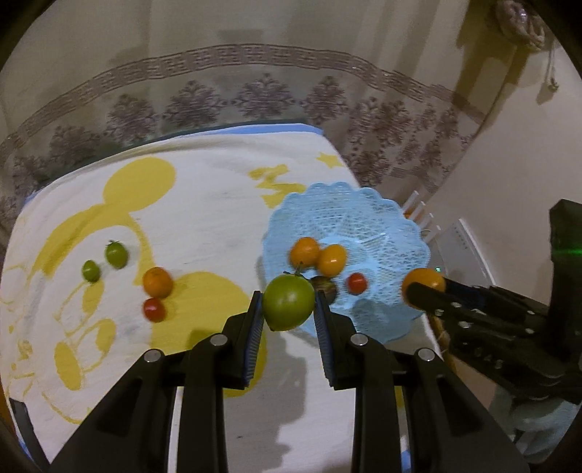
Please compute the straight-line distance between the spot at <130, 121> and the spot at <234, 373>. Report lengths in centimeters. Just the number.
53.9

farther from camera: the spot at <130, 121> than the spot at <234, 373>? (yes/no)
Yes

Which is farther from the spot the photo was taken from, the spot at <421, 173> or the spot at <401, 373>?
spot at <421, 173>

